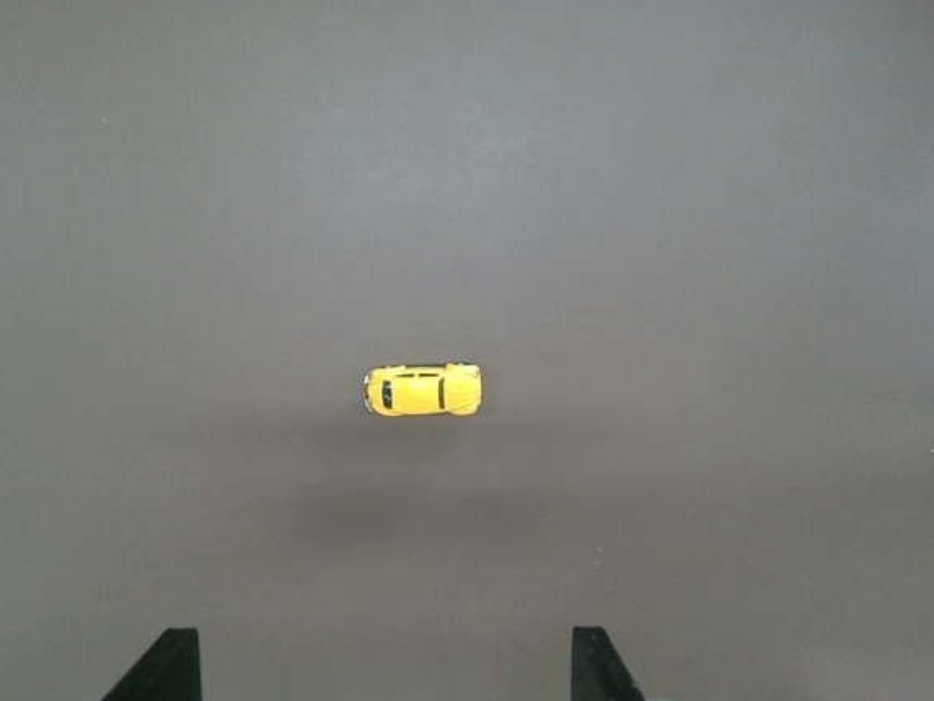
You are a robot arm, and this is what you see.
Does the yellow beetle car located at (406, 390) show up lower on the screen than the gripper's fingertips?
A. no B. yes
A
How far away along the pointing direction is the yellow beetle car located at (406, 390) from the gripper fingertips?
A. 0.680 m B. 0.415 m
B
